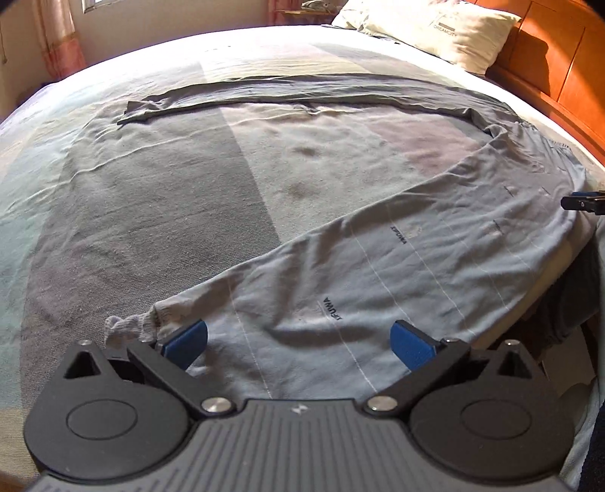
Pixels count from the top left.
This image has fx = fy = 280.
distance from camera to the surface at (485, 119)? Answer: Roughly 0.396 meters.
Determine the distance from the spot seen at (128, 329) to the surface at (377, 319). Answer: The distance is about 0.156 meters.
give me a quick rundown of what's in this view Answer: A bed with a color-block cover in grey, beige and pink fills most of the view, with a pale pillow and an orange-brown wooden headboard at the top right. A crumpled grey piece of fabric with thin lines and small dark printing lies across the bed. A dark gripper is at the bottom, and the tip of another dark tool shows at the right edge.
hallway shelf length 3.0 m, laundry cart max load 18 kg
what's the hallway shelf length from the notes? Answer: 3.0 m
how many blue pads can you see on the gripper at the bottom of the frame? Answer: two
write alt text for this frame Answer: A dark robot gripper in front of a bed with a loosely spread grey cloth on it.
